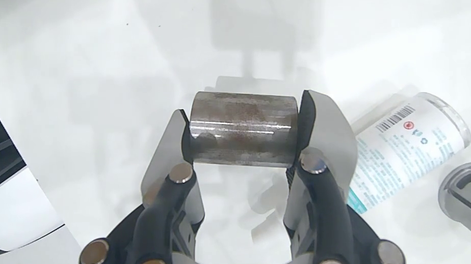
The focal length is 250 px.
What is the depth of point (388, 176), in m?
0.128
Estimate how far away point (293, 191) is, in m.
0.088
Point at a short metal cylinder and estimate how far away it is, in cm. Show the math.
Pixel: (243, 136)
Edge pixels: (241, 164), (245, 94)
Size in the image = sqrt((245 - 241)^2 + (164 - 94)^2) = 70 px
Physical size: about 3.3 cm
Depth = focal length * physical size / size in the image = 250 * 3.3 / 70 = 11.8 cm
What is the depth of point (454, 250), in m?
0.176
